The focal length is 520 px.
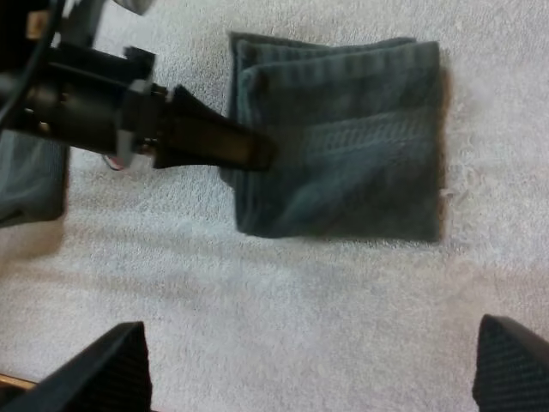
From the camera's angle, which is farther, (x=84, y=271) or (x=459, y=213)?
(x=84, y=271)

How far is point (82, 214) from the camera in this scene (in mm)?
525

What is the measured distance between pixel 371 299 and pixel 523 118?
0.527ft

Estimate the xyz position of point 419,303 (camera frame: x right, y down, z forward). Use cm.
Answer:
(9.5, 6.1, 35.7)

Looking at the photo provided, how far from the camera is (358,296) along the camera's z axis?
14.84 inches

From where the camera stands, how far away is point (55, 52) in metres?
0.297

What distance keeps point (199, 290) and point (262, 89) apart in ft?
0.572

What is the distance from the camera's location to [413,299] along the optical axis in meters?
0.359

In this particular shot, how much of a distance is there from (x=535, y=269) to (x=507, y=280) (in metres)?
0.018

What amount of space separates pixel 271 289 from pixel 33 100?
0.214 m

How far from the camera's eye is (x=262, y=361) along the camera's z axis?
0.401 meters

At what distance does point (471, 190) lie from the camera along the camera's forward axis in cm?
35.7

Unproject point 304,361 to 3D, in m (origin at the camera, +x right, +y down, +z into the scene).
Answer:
(0.018, 0.109, 0.386)

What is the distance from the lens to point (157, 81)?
0.516 metres

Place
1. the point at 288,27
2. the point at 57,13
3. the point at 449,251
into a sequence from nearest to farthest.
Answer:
1. the point at 57,13
2. the point at 449,251
3. the point at 288,27

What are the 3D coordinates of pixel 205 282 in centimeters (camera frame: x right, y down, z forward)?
(-6.3, 5.8, 44.0)

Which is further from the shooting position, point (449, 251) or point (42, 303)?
point (42, 303)

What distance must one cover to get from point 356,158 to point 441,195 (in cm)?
6.5

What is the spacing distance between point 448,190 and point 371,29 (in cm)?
14.8

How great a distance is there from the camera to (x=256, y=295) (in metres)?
0.415

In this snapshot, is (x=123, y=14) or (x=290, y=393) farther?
(x=123, y=14)

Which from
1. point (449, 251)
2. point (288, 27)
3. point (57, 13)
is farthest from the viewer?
point (288, 27)

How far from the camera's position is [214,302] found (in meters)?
0.432
